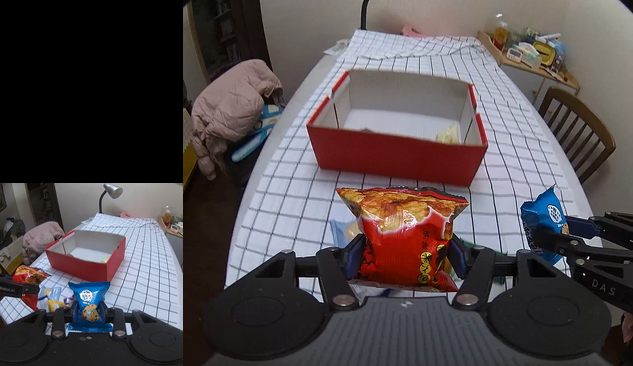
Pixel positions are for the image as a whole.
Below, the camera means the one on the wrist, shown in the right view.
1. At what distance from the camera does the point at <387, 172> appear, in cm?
36.8 centimetres
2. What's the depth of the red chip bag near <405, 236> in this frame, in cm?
12.4 centimetres
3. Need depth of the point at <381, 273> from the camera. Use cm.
12.2 centimetres
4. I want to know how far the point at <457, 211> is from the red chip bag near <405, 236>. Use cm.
4.4 centimetres
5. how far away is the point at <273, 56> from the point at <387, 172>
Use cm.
126.2 centimetres
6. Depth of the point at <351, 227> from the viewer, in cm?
30.2 centimetres
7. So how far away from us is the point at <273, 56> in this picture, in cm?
93.9 centimetres
